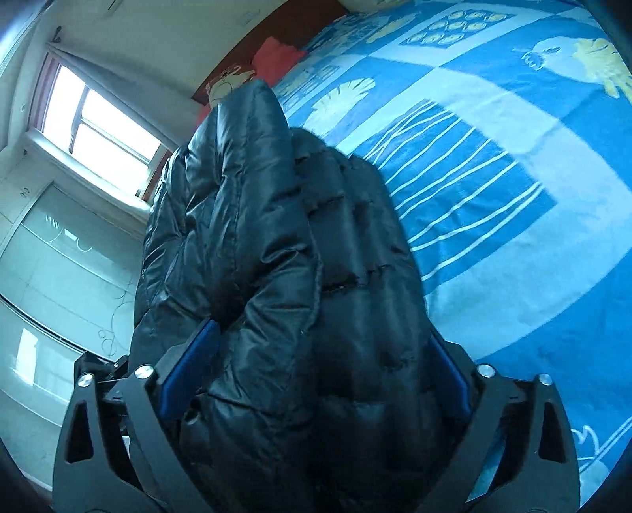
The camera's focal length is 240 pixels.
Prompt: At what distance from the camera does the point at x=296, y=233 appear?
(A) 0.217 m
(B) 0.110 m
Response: B

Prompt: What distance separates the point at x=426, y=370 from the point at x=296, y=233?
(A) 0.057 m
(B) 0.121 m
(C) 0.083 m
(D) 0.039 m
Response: C

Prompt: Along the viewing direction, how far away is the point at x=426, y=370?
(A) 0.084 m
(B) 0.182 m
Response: A

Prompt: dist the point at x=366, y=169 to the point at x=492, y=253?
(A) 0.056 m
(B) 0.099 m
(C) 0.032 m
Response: B

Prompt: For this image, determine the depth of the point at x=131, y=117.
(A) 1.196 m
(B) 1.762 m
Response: A

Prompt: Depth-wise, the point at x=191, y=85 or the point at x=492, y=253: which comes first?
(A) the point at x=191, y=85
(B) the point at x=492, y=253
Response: B

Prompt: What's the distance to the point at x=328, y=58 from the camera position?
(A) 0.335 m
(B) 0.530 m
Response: B

